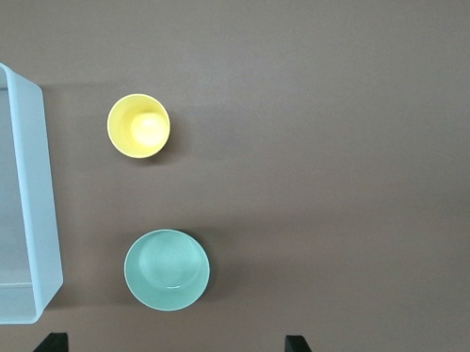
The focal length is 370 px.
Question: Compute the distance between the fingertips and the bowl at (x=166, y=268).
Answer: 399 mm

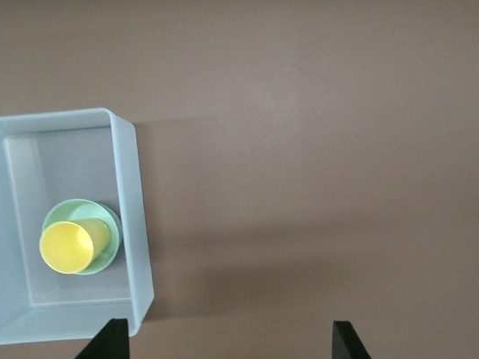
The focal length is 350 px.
Question: Compute the distance between the fingertips and the cup at (x=70, y=244).
Answer: 420 mm

